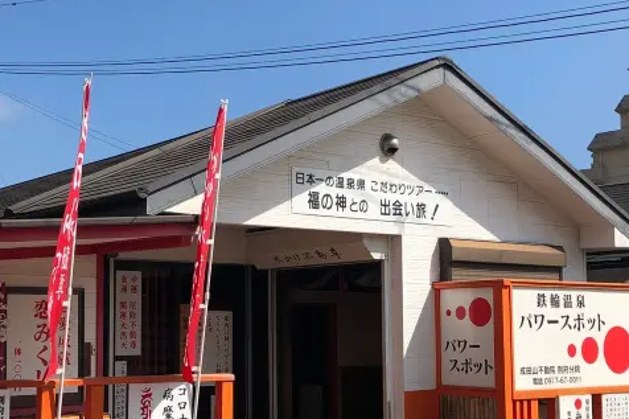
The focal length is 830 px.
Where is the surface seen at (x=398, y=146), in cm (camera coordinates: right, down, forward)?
(101, -77, 1051)

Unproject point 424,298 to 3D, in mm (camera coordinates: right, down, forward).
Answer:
(1356, 1111, 10467)

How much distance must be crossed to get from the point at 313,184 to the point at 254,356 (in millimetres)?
2982

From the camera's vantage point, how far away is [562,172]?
448 inches

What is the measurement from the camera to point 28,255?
754cm

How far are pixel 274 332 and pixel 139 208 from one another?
4.09 metres

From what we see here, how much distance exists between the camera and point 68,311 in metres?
6.26

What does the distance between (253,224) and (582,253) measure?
5.60m

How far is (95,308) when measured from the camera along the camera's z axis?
28.5 ft

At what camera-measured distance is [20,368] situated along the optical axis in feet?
25.8

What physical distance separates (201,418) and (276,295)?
1.99m

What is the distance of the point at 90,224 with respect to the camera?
6.76m

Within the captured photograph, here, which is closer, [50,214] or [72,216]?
[72,216]

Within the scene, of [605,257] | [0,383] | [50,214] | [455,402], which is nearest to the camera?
[0,383]

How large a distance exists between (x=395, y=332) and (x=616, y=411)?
2997 mm

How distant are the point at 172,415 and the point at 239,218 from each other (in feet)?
8.48

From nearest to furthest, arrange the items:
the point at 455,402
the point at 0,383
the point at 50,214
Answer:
the point at 0,383 → the point at 50,214 → the point at 455,402

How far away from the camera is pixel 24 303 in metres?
7.96

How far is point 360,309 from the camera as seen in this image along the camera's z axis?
12.9 m

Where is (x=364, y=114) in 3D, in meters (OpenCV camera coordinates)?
(0.55, -1.09, 9.85)

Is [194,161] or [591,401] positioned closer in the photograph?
[194,161]

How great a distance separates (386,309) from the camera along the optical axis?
33.9 feet

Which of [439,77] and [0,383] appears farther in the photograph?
[439,77]
